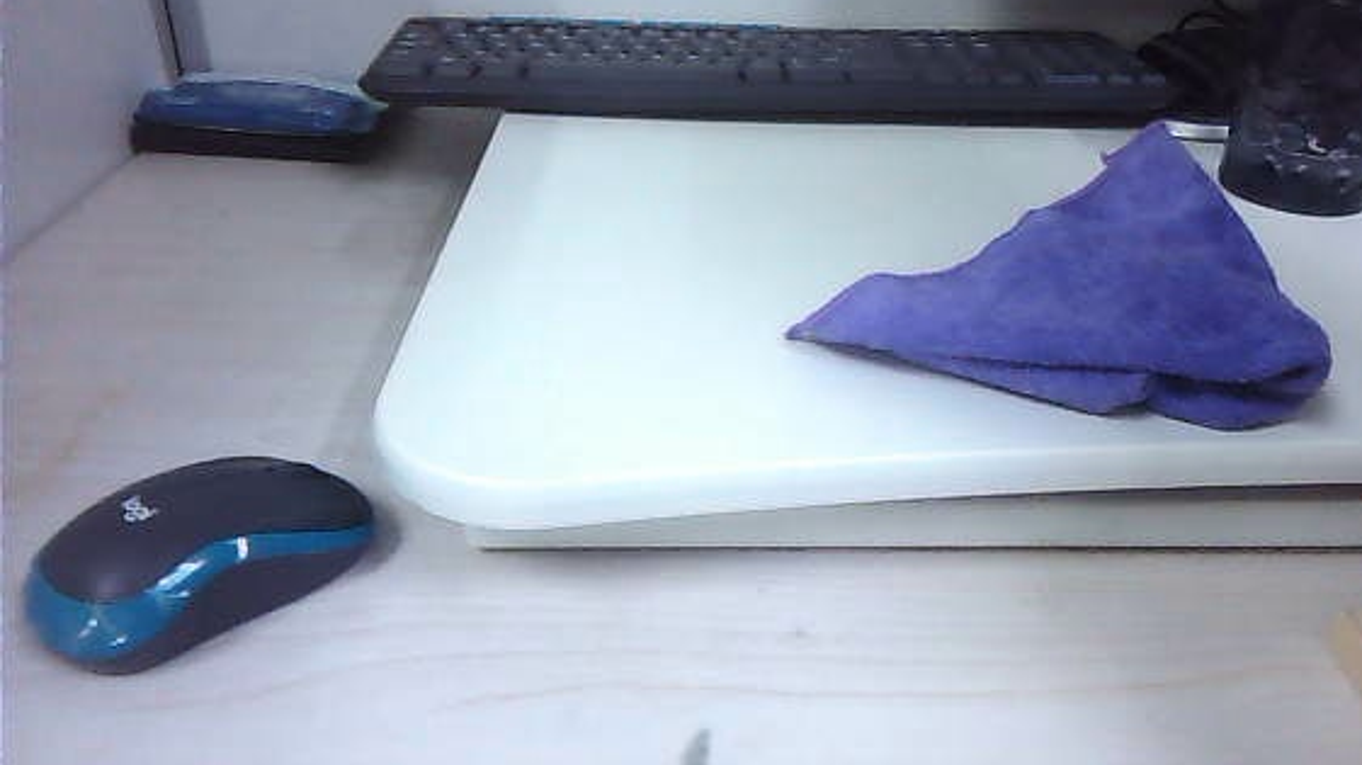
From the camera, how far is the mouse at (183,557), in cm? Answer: 31.0
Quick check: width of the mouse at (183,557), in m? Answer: 0.050
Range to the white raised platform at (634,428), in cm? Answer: 33.9
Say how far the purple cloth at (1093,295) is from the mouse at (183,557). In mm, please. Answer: 289
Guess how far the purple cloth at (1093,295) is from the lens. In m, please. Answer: 0.370
